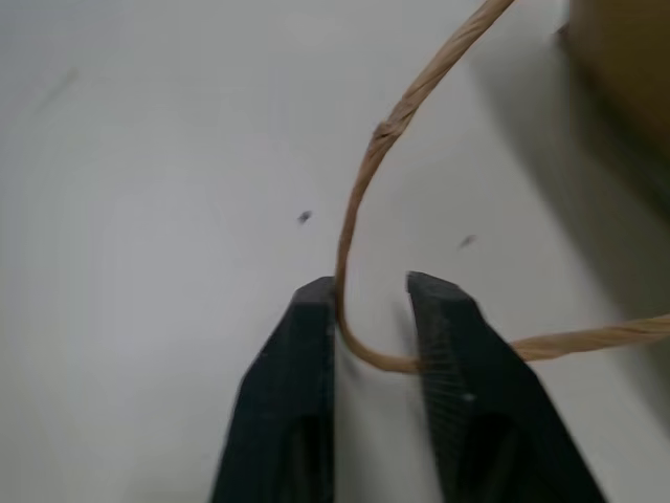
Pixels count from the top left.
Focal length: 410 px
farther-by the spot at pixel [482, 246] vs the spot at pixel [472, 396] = 6 cm
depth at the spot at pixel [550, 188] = 14 cm
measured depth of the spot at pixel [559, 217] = 14 cm
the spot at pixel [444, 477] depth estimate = 7 cm
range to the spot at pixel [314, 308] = 8 cm
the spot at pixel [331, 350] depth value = 7 cm
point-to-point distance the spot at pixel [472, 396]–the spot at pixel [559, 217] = 10 cm
